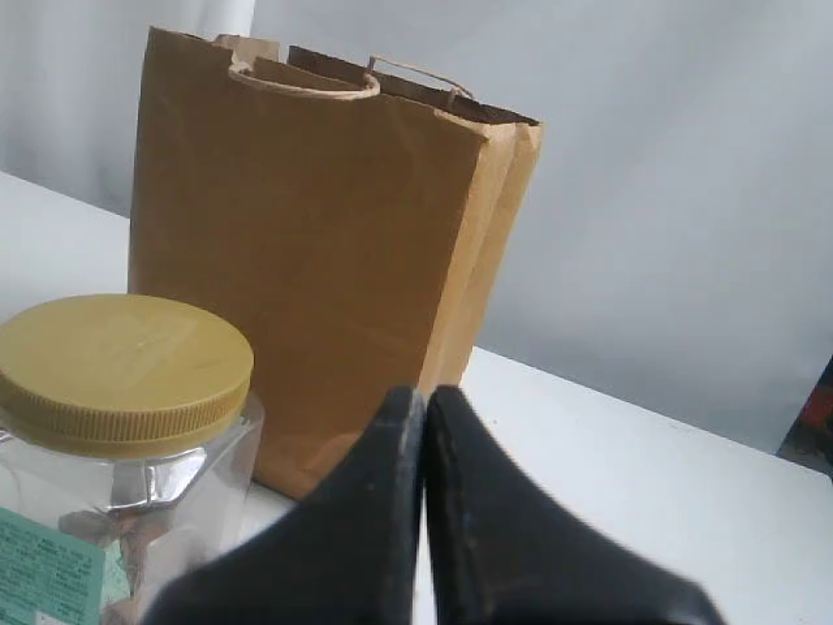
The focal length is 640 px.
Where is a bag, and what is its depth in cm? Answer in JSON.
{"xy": [313, 246], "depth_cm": 36.9}
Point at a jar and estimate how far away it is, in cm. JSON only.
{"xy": [119, 430], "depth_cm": 21.8}
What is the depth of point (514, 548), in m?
0.064
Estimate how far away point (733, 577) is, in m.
0.480
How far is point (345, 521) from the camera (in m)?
0.071
